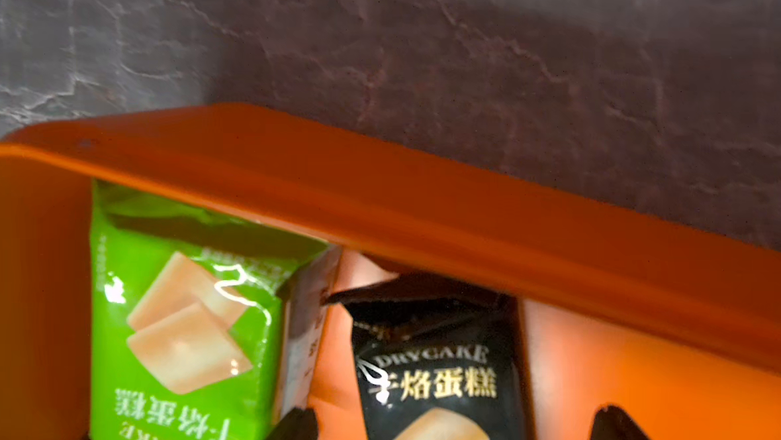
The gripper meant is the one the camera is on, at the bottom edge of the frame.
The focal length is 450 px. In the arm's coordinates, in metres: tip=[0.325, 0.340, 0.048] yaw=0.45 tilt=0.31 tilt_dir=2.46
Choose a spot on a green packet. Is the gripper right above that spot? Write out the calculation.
Green packet: at (211, 286)
Going straight down, the gripper lands at: (460, 386)
Offset right in the image ~ -0.054 m
Offset up in the image ~ 0.028 m
Image right, in the arm's axes = (cos(yaw), sin(yaw)) = (cos(0.45), sin(0.45)) = (0.900, 0.435)
Image up, in the arm's axes = (-sin(yaw), cos(yaw)) = (-0.435, 0.900)
Move = offset right * image right + offset up * image up = -0.054 * (0.900, 0.435) + 0.028 * (-0.435, 0.900) = (-0.061, 0.002) m
Goal = tip + move = (0.325, 0.340) + (-0.061, 0.002) = (0.264, 0.342) m
Length of the move = sqrt((-0.061)**2 + 0.002**2) = 0.061 m
Lined up (within 0.02 m)? 0.061 >= 0.02, so no
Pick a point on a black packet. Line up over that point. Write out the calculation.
Black packet: at (436, 336)
Going straight down, the gripper lands at: (460, 386)
Offset right in the image ~ -0.006 m
Offset up in the image ~ 0.013 m
Image right, in the arm's axes = (cos(yaw), sin(yaw)) = (cos(0.45), sin(0.45)) = (0.900, 0.435)
Image up, in the arm's axes = (-sin(yaw), cos(yaw)) = (-0.435, 0.900)
Move = offset right * image right + offset up * image up = -0.006 * (0.900, 0.435) + 0.013 * (-0.435, 0.900) = (-0.011, 0.009) m
Goal = tip + move = (0.325, 0.340) + (-0.011, 0.009) = (0.314, 0.349) m
Length of the move = sqrt((-0.011)**2 + 0.009**2) = 0.014 m
Already lined up (within 0.02 m)? 0.014 < 0.02, so yes
